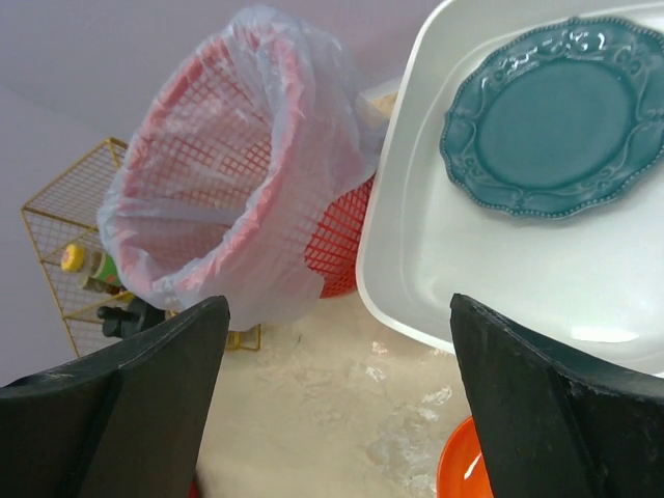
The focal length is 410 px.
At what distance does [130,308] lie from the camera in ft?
1.59

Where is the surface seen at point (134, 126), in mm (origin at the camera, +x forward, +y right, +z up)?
(740, -377, 237)

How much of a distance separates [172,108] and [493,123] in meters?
0.34

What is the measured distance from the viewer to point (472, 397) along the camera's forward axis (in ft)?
0.41

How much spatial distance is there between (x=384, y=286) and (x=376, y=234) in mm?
52

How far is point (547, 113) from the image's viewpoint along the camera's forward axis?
0.39 metres

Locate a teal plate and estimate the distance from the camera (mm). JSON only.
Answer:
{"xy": [555, 118], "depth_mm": 386}

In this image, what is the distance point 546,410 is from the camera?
0.260 feet

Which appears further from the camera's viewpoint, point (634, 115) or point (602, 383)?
point (634, 115)

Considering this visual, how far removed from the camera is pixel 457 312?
143 mm

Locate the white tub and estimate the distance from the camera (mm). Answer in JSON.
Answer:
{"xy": [488, 281], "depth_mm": 393}

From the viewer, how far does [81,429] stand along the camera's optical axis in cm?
6.8

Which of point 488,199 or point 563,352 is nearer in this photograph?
point 563,352

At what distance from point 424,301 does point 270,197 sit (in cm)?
21.6

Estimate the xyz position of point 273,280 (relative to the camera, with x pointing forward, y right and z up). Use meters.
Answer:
(0.333, -0.054, -0.020)

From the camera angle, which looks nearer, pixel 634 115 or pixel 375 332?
pixel 634 115

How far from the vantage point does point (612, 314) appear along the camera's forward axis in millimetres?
325

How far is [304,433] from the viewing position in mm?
475

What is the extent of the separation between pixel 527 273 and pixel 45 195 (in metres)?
0.62
